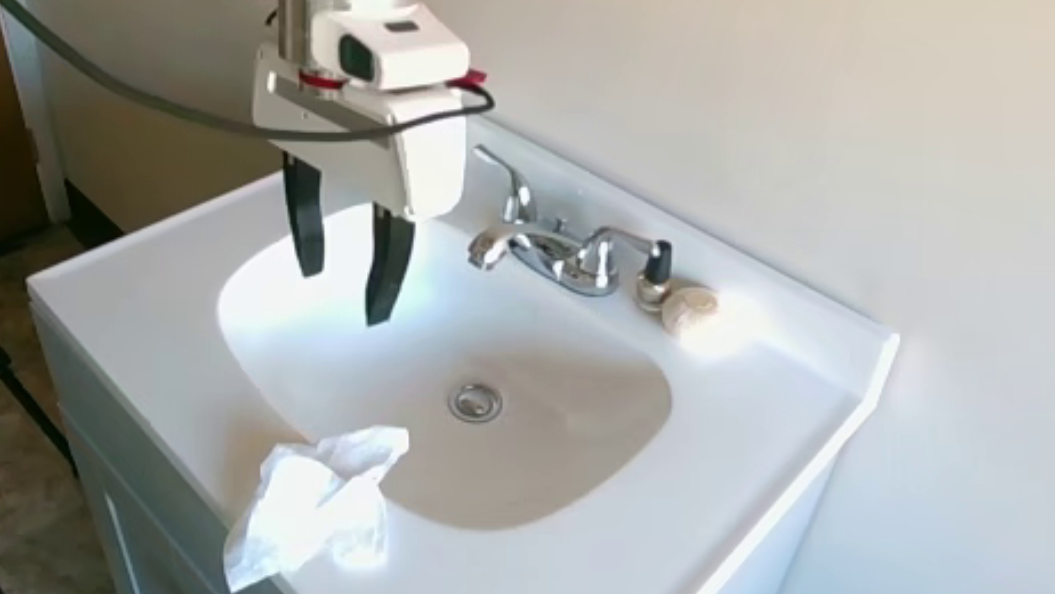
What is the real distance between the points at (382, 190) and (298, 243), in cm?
14.1
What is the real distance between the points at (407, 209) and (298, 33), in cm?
12.5
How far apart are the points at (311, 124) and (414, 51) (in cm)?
11.5
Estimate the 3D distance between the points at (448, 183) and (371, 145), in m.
0.055
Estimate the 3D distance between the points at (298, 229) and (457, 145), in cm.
17.9
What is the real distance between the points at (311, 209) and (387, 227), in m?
0.105
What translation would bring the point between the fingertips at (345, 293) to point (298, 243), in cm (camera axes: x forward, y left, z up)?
1.8, 3.7, 3.5
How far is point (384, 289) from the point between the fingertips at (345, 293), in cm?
5.9
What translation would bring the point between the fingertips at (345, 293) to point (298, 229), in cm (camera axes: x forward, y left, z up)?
1.4, 3.7, 4.5
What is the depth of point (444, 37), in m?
0.544
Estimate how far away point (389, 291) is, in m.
0.604
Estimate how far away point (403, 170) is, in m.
0.523
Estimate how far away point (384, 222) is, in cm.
56.9
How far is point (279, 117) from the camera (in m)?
0.635
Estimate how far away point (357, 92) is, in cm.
53.3
